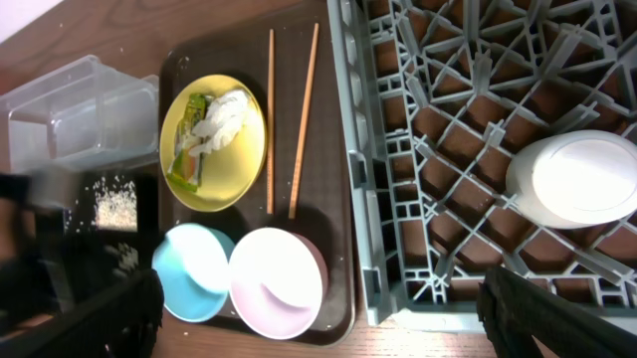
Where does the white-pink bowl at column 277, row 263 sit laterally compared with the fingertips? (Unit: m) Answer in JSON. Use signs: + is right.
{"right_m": -0.048}
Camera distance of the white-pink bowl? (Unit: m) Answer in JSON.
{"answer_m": 0.391}
